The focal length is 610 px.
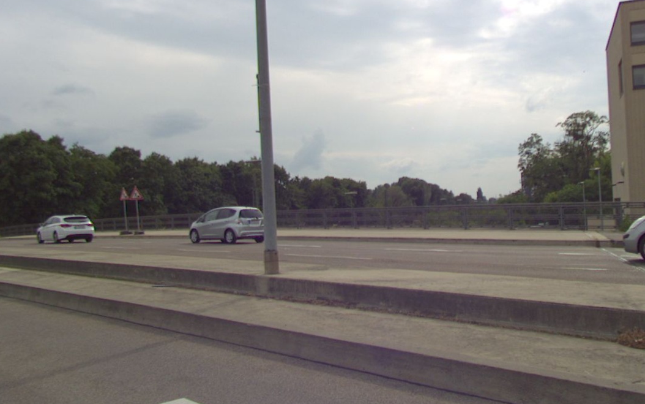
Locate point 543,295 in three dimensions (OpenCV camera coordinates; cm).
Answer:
(226, 93, 608)

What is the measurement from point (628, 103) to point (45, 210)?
208ft

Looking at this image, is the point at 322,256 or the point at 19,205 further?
the point at 19,205

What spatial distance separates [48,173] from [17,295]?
65.1 metres

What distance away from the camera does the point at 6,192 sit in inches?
2780

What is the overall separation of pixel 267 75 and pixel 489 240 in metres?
13.2

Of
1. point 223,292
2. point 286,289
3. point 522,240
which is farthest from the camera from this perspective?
point 522,240

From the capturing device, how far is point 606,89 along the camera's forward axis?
4957 centimetres

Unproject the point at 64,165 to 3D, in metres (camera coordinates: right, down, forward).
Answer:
(-30.65, -4.18, 75.79)

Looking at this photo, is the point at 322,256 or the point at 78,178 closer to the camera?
the point at 322,256

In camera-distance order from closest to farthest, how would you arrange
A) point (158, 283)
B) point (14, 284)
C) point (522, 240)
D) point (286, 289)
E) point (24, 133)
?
1. point (286, 289)
2. point (158, 283)
3. point (14, 284)
4. point (522, 240)
5. point (24, 133)

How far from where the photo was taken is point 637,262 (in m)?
12.0

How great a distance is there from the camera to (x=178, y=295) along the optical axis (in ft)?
31.7

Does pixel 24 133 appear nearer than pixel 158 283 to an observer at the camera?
No

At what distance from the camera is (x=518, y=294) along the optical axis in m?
6.30

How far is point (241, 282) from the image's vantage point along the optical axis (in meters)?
9.37

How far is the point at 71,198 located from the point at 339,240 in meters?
58.8

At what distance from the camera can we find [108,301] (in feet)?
31.2

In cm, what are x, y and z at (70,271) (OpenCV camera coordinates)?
(-550, 148, 1390)

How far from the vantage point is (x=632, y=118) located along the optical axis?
37693 mm

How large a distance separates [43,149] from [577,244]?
68.8 m

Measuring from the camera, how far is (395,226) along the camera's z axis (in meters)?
29.2

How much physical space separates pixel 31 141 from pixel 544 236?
67312 mm
